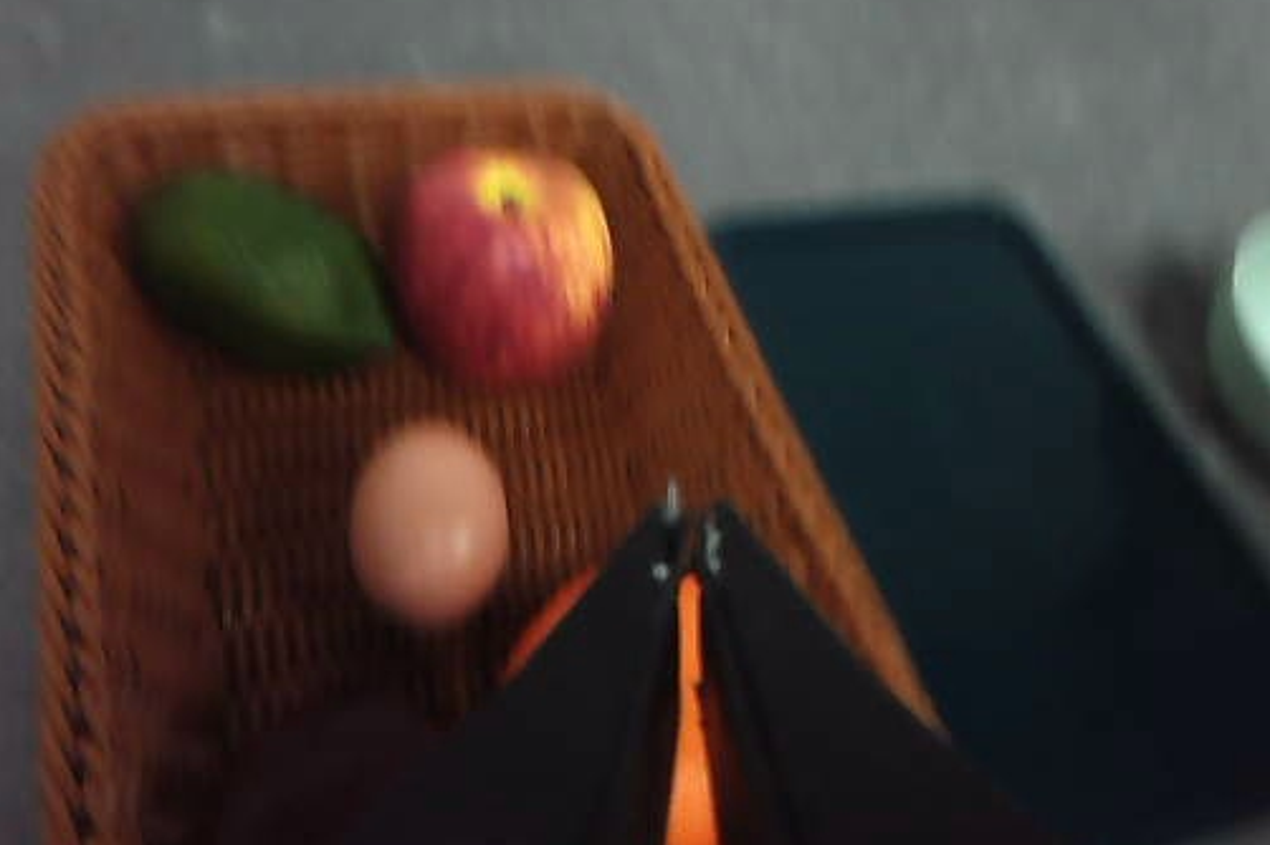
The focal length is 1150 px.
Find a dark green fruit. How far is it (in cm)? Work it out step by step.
Pixel: (249, 264)
Opposite edges: (137, 210), (392, 338)
Span in pixels = √((392 − 137)² + (338 − 210)²) = 285 px
Actual span ≈ 8.5 cm
Distance from the camera = focal length × actual span / span in pixels = 1150 × 8.5 / 285 = 34.3 cm
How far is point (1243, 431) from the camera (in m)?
0.482
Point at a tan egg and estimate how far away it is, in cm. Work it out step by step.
Pixel: (428, 532)
Opposite edges: (428, 423), (428, 628)
Span in pixels = 628 − 423 = 205 px
Actual span ≈ 5.7 cm
Distance from the camera = focal length × actual span / span in pixels = 1150 × 5.7 / 205 = 32.0 cm
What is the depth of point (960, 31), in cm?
63.2
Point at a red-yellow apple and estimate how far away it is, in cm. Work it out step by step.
Pixel: (502, 246)
Opposite edges: (502, 150), (502, 383)
Span in pixels = 383 − 150 = 233 px
Actual span ≈ 7.6 cm
Distance from the camera = focal length × actual span / span in pixels = 1150 × 7.6 / 233 = 37.5 cm
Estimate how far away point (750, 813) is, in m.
0.084
